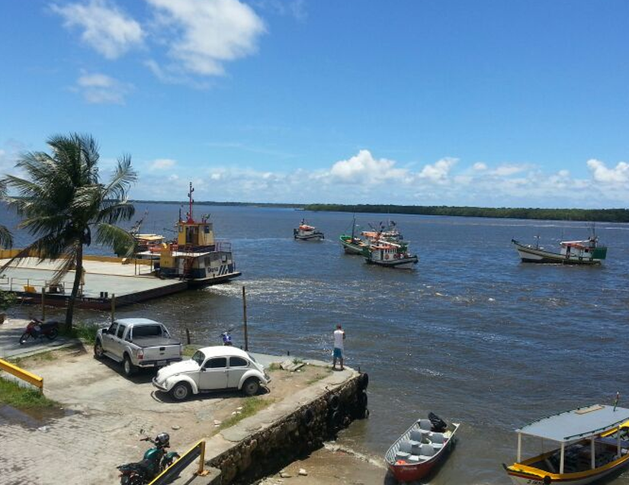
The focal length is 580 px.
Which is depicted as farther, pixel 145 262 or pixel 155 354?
pixel 145 262

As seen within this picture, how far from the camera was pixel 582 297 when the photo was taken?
164 ft

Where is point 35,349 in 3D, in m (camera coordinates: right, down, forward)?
(-9.48, 3.65, 19.63)

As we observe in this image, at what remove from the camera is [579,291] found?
5341cm

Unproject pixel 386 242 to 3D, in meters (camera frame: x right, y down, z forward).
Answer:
(9.67, 0.09, 76.85)

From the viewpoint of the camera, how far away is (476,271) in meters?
67.1

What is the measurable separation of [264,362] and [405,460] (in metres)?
6.39

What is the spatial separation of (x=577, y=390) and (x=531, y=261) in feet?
194

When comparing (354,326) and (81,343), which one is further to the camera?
(354,326)

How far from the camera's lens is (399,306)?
41.5 metres

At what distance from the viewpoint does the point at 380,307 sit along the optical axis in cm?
4106

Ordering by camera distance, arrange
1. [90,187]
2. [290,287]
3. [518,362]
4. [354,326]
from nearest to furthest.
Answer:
[90,187] → [518,362] → [354,326] → [290,287]

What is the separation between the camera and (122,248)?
21.4 meters

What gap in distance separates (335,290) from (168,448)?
3715 centimetres

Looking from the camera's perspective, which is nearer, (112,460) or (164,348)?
(112,460)

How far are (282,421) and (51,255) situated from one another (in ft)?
42.9

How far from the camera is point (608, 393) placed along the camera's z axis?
23.2 metres

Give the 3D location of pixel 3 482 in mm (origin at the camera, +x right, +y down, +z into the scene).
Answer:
(-5820, 4491, 10738)

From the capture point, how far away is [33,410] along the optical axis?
1431 cm

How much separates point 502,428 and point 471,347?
1095cm

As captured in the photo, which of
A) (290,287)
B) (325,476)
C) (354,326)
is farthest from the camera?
(290,287)

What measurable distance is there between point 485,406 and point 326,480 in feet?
29.1

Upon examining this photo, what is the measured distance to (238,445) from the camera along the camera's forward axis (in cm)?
1242
